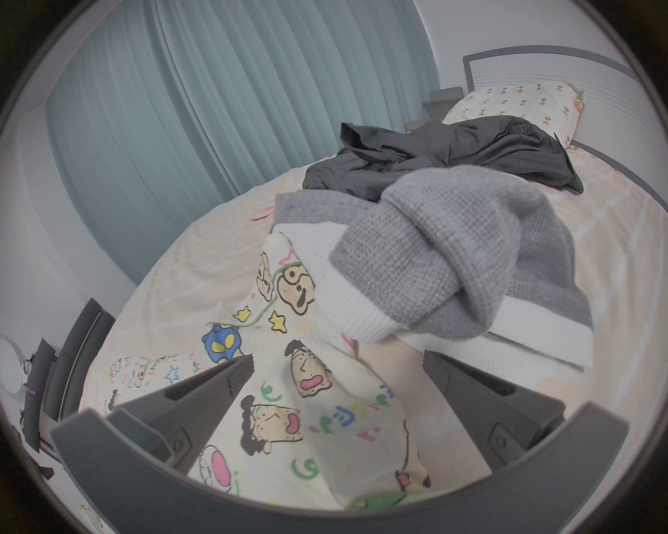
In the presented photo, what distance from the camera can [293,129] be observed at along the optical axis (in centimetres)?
96.3

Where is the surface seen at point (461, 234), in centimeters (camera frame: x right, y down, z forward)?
(6.0, -1.5, 7.2)

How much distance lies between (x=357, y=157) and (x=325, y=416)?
33.9 centimetres

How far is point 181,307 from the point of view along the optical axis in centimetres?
25.5

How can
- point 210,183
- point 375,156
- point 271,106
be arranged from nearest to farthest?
point 375,156 < point 271,106 < point 210,183

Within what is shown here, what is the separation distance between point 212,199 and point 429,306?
1507 millimetres

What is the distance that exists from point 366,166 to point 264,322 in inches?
10.84

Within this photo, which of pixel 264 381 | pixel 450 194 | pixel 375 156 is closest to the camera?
pixel 450 194

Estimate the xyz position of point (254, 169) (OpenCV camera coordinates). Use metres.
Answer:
(-0.531, -0.662, 1.060)

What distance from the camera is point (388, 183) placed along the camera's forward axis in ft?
0.502

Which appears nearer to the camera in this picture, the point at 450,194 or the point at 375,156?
the point at 450,194

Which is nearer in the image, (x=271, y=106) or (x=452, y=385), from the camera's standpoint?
(x=452, y=385)

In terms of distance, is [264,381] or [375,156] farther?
[375,156]

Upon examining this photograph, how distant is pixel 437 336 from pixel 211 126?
4.811 ft

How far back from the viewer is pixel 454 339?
0.090 meters

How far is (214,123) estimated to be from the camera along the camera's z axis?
81.6cm

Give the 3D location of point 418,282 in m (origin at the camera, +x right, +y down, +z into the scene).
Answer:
(0.039, 0.007, 0.078)

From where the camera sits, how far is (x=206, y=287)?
0.270 meters

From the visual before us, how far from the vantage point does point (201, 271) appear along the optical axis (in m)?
0.328

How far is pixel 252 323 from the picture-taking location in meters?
0.167

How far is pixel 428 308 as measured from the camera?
0.252 ft

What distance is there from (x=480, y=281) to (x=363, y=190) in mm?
136

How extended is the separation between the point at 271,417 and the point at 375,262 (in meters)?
0.106
